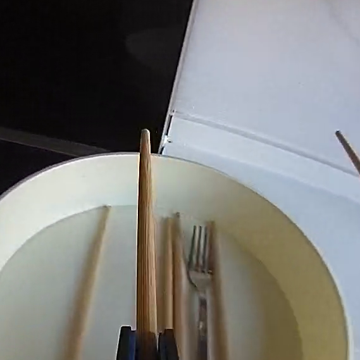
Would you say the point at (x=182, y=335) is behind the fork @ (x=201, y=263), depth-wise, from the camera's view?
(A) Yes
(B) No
(B)
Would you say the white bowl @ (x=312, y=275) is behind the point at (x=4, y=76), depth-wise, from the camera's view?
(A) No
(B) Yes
(A)
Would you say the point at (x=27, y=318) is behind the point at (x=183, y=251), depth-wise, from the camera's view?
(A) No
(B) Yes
(A)
